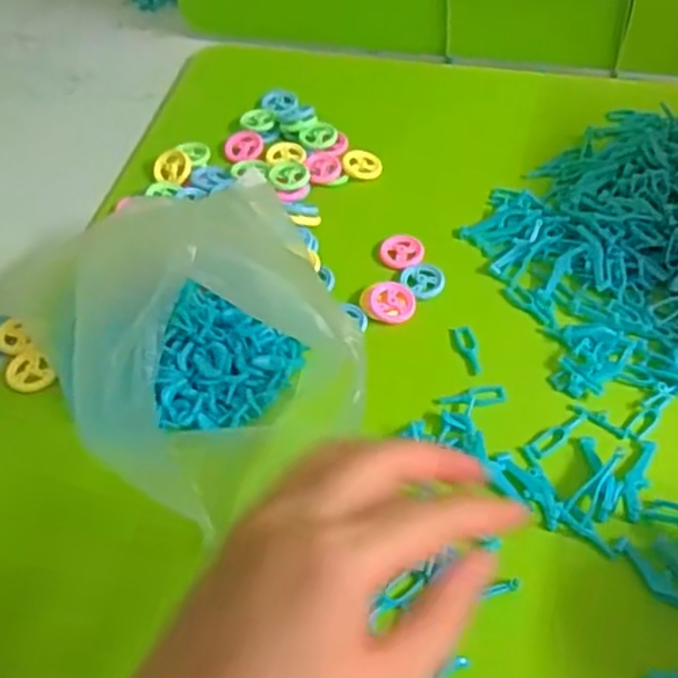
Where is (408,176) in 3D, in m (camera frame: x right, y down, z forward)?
(0.052, -0.119, 0.564)

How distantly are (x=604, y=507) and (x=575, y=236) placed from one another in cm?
19.1

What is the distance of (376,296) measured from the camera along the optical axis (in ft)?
1.58

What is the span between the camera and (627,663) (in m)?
0.34

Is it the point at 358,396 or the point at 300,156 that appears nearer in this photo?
the point at 358,396

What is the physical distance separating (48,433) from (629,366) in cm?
33.7

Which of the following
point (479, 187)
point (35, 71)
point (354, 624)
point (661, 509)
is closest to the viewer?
point (354, 624)

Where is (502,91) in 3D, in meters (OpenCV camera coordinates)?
(0.133, -0.201, 0.618)

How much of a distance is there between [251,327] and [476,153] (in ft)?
0.76

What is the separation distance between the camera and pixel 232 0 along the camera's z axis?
678mm

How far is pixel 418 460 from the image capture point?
10.77 inches

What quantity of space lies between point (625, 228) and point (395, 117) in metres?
0.21

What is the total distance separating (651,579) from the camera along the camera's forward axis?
36.4 centimetres

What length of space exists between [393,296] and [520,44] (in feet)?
0.92

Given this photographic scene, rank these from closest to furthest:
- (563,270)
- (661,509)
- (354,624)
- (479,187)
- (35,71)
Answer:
(354,624), (661,509), (563,270), (479,187), (35,71)

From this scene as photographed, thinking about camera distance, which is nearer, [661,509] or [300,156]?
[661,509]

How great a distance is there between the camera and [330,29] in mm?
723

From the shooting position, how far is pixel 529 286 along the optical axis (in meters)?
0.49

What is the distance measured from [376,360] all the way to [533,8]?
33.4 centimetres

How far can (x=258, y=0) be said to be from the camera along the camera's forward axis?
684 millimetres

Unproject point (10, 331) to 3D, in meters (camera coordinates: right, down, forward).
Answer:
(-0.198, -0.004, 0.493)

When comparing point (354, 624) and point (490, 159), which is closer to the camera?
point (354, 624)

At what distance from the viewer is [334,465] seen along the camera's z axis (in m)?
0.26
